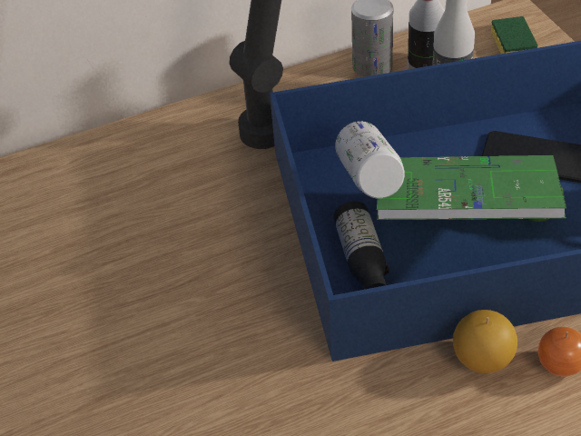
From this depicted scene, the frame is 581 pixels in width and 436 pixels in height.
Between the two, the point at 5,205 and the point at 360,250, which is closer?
the point at 360,250

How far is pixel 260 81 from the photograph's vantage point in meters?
1.515

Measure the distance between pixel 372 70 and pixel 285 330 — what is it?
0.529 m

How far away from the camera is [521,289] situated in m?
1.290

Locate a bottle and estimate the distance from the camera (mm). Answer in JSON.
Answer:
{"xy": [360, 244], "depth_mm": 1386}

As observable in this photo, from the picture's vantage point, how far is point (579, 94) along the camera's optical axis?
5.317 ft

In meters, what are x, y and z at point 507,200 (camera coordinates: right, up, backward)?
(0.276, 0.023, -1.334)

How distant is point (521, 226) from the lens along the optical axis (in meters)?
1.458

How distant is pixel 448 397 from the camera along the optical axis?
1.273m

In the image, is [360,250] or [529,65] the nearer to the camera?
[360,250]

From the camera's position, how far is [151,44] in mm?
1751

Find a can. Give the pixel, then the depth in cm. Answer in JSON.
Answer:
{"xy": [372, 36], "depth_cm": 164.8}

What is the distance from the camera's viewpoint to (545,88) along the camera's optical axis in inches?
62.95

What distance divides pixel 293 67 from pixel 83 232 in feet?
1.553

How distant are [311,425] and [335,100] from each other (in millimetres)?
507

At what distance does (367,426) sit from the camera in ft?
4.106

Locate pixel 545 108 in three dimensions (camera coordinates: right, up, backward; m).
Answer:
(0.396, 0.170, -1.628)

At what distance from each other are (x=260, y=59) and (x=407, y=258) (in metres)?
0.355

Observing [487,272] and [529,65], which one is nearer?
[487,272]
